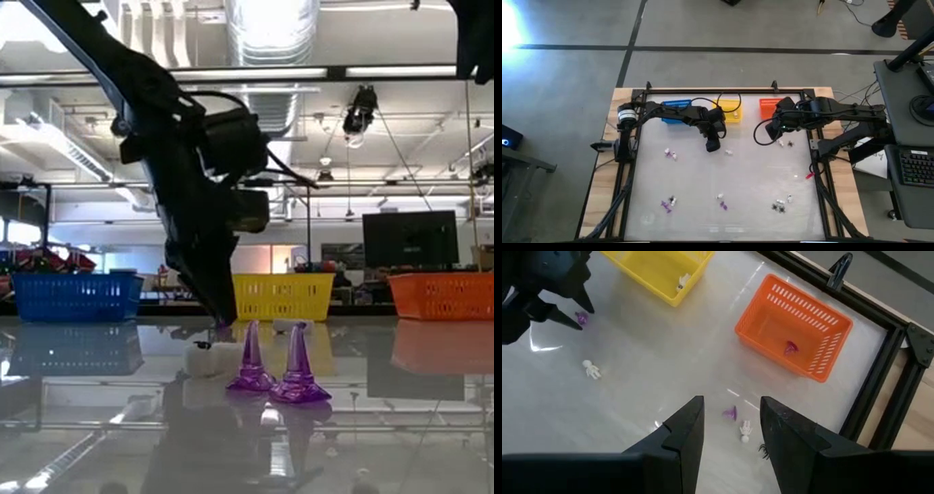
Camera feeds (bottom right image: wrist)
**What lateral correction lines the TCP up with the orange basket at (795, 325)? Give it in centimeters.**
Right: 12.7 cm

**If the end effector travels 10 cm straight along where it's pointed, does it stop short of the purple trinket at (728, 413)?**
Yes

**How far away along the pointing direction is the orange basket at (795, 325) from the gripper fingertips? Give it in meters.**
Approximately 0.292 m

